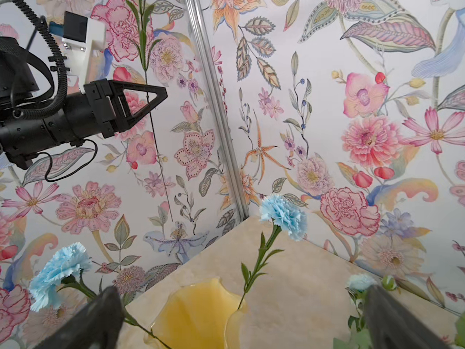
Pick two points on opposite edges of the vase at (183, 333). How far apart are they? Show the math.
Physical span ≈ 13.0 cm
Endpoints: (152, 331), (239, 338)
Span in the image = √((239 − 152)² + (338 − 331)²) = 87 px
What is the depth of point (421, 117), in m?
0.428
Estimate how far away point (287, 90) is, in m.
0.624
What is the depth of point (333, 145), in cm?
58.2
